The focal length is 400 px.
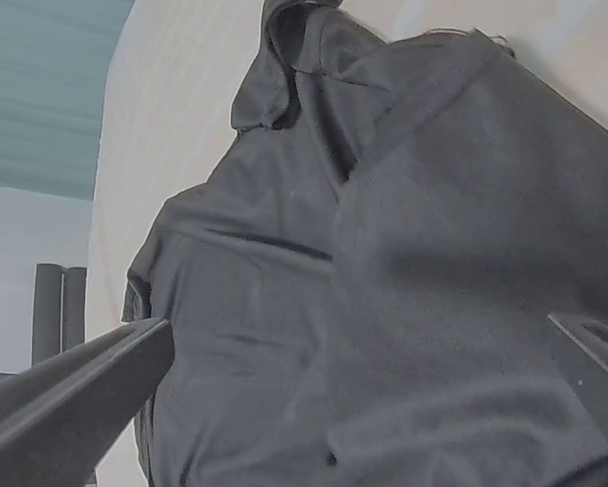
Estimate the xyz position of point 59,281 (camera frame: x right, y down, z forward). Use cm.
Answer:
(-142.5, 28.4, 227.6)

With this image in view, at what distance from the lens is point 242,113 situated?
0.958ft

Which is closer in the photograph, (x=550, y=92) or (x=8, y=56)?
(x=550, y=92)

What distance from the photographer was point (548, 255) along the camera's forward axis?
0.371ft

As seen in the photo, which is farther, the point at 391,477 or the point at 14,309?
the point at 14,309

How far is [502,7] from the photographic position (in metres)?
0.140

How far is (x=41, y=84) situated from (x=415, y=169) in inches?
84.97

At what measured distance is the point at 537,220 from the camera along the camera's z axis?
11.2 cm

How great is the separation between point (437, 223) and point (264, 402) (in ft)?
0.611

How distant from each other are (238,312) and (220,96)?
20.9 centimetres

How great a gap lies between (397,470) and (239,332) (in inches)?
6.22

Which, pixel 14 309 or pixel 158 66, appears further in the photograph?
pixel 14 309

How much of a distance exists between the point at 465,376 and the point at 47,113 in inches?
90.50

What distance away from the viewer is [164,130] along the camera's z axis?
0.534 metres

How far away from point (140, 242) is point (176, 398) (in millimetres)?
259

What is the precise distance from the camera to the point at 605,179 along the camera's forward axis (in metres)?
0.100

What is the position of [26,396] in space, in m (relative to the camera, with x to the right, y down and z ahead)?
(-0.048, 0.029, 0.065)

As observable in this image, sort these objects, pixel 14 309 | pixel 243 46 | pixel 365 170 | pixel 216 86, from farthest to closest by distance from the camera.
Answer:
pixel 14 309, pixel 216 86, pixel 243 46, pixel 365 170

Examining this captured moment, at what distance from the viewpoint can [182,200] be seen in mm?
383

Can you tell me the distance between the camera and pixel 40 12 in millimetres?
1371

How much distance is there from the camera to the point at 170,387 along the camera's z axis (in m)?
0.406

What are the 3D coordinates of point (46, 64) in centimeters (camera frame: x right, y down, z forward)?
(-122.6, -74.7, 160.1)

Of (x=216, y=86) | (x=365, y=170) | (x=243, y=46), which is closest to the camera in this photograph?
(x=365, y=170)
